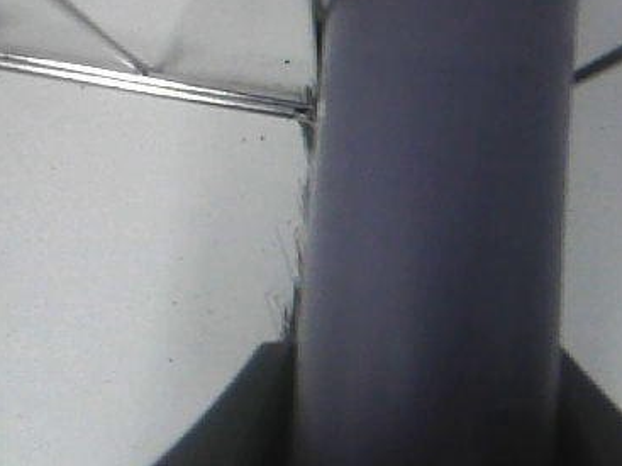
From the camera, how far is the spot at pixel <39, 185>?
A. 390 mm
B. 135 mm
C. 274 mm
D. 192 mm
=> D.
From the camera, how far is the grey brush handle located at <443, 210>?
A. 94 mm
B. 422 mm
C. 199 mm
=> A.
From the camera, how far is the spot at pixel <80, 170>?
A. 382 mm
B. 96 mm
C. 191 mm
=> C.
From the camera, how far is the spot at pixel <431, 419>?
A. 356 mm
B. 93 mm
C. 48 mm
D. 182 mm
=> B.
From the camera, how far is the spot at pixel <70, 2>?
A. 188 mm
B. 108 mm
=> A.
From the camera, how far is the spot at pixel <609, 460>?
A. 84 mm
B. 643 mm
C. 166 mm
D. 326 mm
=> A.
